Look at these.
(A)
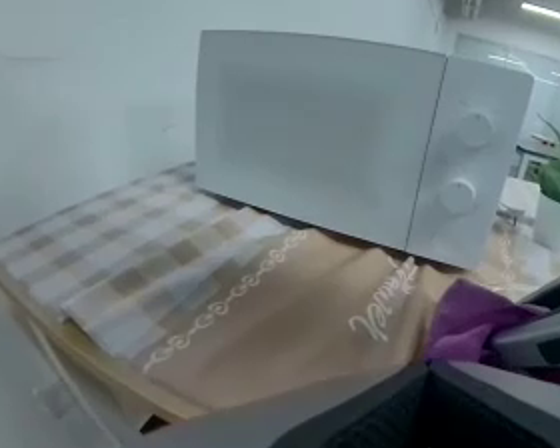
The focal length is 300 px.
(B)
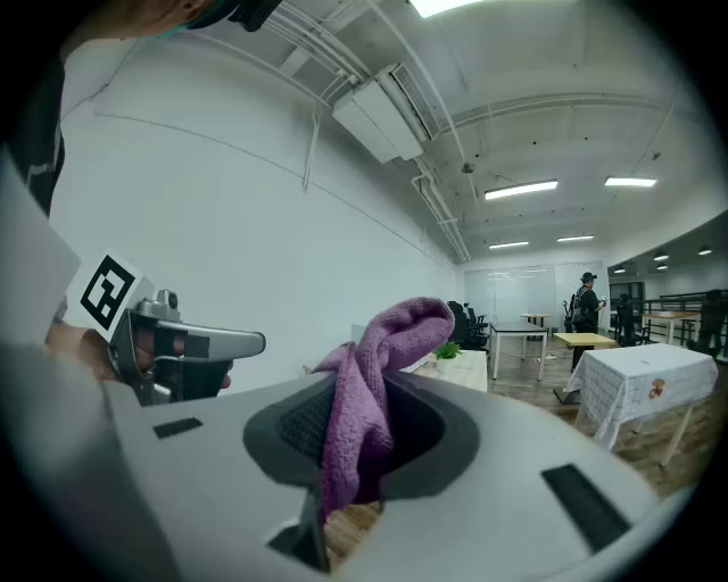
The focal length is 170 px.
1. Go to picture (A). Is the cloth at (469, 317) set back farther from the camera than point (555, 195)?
Nope.
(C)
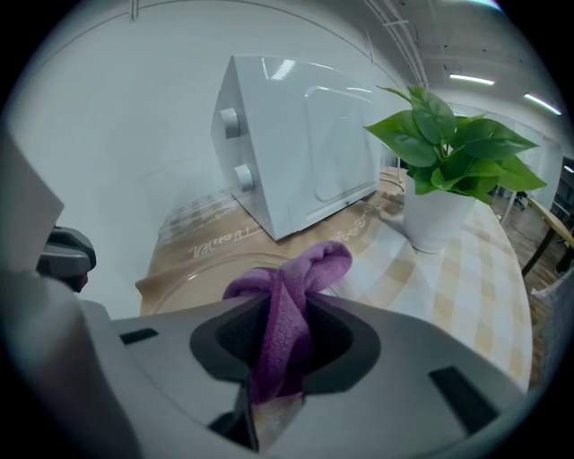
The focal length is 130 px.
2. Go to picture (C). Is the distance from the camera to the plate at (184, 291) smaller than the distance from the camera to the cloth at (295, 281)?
Nope.
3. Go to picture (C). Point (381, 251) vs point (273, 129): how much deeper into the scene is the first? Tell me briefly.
3.1 cm.
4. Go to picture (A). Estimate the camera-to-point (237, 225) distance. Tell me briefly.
The camera is 43.9 cm from point (237, 225).
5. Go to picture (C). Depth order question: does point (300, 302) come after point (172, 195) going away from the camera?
Nope.
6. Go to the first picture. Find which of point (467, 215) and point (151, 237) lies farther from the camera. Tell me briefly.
point (151, 237)
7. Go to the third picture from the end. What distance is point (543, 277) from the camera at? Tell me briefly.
29.9 cm.
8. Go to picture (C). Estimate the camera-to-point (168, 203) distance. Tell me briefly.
Looks like 58.9 cm.
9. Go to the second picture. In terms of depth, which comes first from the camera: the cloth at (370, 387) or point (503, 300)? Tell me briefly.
The cloth at (370, 387) is closest.
